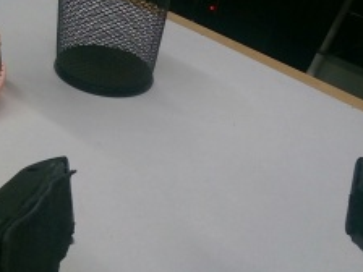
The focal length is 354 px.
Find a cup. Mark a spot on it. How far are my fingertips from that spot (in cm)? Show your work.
Where the fingertips would meet: at (207, 172), depth: about 11.2 cm
Cup: at (112, 31), depth: about 24.6 cm
Forward = object depth - fingertip depth = 24.6 - 11.2 = 13.4 cm
Right of the fingertips: about -5.5 cm
Down from the fingertips: about -9.1 cm
Straight-line distance = sqrt(forward^2 + right^2 + down^2) = sqrt(13.4^2 + (-5.5)^2 + (-9.1)^2) = 17.1 cm
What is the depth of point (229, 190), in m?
0.224
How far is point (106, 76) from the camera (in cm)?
26.6
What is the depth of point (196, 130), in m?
0.269
